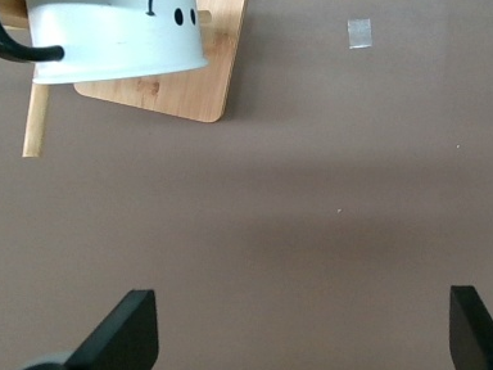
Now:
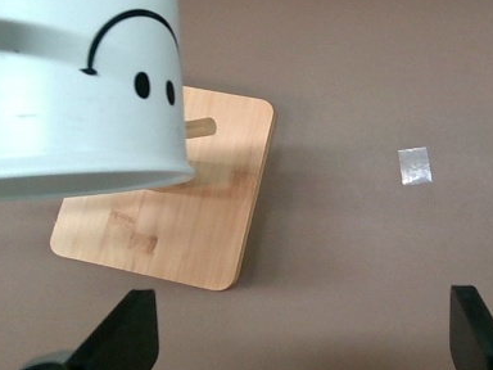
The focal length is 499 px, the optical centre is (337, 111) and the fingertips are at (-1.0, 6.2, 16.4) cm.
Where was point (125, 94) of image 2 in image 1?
[170, 24]
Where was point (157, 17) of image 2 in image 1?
out of view
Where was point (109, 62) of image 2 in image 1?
[160, 5]
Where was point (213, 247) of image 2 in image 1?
[204, 91]
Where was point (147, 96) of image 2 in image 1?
[181, 23]
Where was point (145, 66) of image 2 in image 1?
[179, 3]
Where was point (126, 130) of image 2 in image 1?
[173, 47]
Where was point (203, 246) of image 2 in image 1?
[196, 90]
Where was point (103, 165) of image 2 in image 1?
[164, 68]
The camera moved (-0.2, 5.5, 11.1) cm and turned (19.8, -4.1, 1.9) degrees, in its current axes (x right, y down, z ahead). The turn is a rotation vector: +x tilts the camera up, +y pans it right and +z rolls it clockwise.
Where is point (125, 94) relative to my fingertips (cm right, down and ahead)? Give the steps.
Match in image 1: (170, 24)
Lens distortion: small
With the camera's turn undone = (170, 24) rotated by (-19.8, 4.1, -1.9) degrees = (209, 203)
Parallax in y = 203 - 94 = 109 px
Pixels from centre = 203 - 111 = 92 px
Depth = (focal length × move down - pixels from centre × move ahead) / parallax = (499 × 5.5 - 92 × 11.1) / 109 = (2744.5 - 1021.2) / 109 = 1723.3 / 109 = 15.8 cm
Right of the camera = (x - centre x) × depth / focal length = (125 - 337) × 15.8 / 499 = -6.7 cm
Down from the camera = (y - centre y) × depth / focal length = (94 - 111) × 15.8 / 499 = -0.5 cm
From the fingertips = (right, down, depth) - fingertips = (-6.7, -0.5, 15.8) - (-1.0, 6.2, 16.4) = (-5.7, -6.7, -0.6) cm
Between the fingers? no
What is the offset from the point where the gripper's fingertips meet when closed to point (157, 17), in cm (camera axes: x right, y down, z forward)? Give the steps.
Match in image 1: out of view, so can't triangulate
Depth ≈ 17.6 cm
Right of the camera = (x - centre x) × depth / focal length = (157 - 337) × 17.6 / 499 = -6.3 cm
Down from the camera = (y - centre y) × depth / focal length = (17 - 111) × 17.6 / 499 = -3.3 cm
From the fingertips = (right, down, depth) - fingertips = (-6.3, -3.3, 17.6) - (-1.0, 6.2, 16.4) = (-5.3, -9.5, 1.2) cm
Between the fingers? no
